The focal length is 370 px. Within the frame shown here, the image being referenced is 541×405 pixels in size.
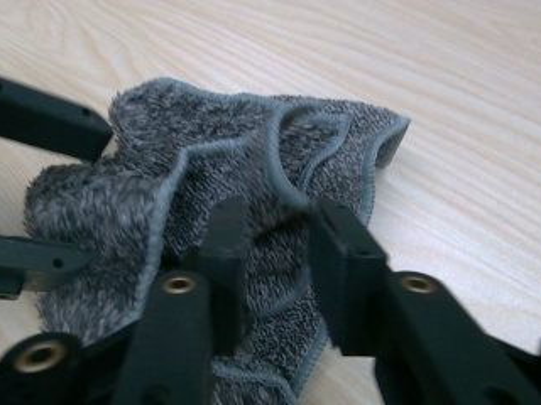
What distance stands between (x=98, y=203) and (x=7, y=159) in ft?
0.485

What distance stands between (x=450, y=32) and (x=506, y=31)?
0.115ft

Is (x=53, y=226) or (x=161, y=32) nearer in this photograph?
(x=53, y=226)

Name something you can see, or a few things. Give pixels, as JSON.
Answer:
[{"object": "cloth", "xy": [227, 152]}]

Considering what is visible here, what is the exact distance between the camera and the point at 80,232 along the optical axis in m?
0.101

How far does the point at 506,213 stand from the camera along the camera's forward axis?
18.7 cm

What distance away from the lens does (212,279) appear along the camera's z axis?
0.235ft

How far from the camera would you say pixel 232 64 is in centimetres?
23.4

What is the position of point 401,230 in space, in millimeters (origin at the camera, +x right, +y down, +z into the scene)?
(63, 14, 183)

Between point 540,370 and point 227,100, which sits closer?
point 540,370

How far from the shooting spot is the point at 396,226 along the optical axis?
184 millimetres

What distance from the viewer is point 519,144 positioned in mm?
206

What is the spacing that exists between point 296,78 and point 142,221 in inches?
6.34

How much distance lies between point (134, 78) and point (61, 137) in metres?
0.120

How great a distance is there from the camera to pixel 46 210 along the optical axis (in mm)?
103

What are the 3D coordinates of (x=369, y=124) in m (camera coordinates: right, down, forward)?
(0.043, -0.034, 0.164)

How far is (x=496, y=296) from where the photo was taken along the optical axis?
0.169m
